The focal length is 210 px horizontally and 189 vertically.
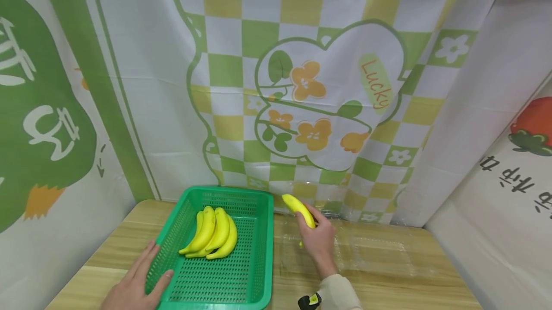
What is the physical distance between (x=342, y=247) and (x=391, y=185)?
25.6 cm

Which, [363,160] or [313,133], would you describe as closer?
[313,133]

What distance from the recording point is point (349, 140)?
20.64 inches

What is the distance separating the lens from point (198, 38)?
41.0 centimetres

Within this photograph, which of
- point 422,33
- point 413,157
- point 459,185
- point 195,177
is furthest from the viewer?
point 195,177

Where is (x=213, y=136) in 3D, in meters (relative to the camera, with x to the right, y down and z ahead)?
(-0.177, -0.052, 0.541)

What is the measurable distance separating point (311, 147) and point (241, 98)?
0.215 meters

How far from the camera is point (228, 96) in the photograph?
493 mm

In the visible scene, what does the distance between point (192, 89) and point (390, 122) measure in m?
0.478

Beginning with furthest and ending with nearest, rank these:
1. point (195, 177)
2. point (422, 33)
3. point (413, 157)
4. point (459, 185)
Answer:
point (195, 177) → point (459, 185) → point (413, 157) → point (422, 33)

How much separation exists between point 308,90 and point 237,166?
306mm

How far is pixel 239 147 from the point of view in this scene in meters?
0.552

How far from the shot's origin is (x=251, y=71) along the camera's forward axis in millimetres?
452

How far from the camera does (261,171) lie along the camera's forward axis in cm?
60.6

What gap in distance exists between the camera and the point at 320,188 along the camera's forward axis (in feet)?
2.064

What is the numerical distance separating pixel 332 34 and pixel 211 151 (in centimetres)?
41.8

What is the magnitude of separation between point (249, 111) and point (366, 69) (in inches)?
10.75

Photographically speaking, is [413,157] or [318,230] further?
[413,157]

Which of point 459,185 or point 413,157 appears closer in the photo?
point 413,157

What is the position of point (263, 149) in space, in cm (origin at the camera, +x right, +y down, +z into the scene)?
(-5.1, -1.5, 56.9)

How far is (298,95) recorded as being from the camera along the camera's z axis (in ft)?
1.508

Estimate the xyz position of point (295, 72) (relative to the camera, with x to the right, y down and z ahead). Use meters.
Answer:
(0.027, -0.188, 0.437)

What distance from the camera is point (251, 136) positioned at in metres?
0.540
